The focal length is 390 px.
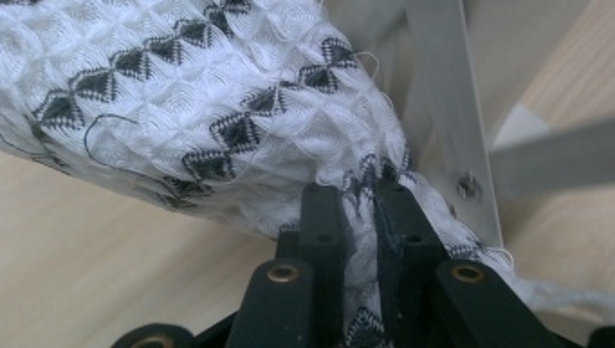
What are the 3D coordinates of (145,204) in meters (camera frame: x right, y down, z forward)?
(-0.091, 0.017, 0.221)

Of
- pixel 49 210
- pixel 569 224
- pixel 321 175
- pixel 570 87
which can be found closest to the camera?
pixel 321 175

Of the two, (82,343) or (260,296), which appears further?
(82,343)

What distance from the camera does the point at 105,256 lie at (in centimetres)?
20.5

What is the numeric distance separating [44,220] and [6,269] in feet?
0.10

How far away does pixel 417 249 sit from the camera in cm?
7.6

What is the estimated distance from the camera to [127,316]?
0.611ft

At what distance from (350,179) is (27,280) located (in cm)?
18.3

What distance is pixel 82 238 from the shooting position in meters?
0.21

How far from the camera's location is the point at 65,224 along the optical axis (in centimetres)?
21.7

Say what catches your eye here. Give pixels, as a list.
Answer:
- white patterned cloth (204,107)

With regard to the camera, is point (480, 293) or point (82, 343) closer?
point (480, 293)

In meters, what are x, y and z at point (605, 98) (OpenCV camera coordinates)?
(0.194, -0.049, 0.251)

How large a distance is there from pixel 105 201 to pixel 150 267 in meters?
0.05

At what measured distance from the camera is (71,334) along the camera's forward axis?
0.18 m

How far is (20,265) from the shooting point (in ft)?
0.67

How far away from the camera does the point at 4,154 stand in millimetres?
247
